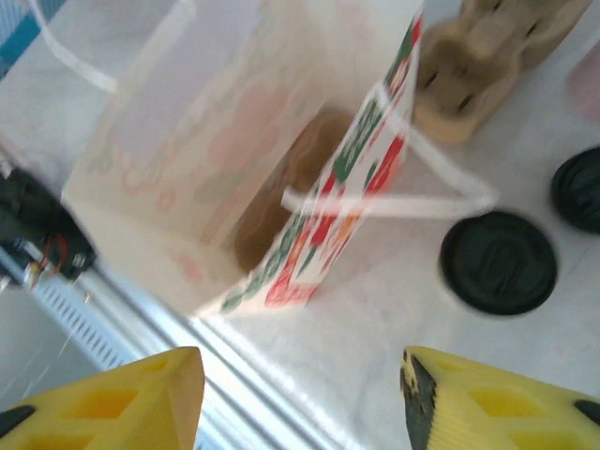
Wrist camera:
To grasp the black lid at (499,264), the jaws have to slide right.
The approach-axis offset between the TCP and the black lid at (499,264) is 17.6 centimeters.
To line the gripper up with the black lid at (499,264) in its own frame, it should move 15.6 centimeters to the right and 8.0 centimeters down.
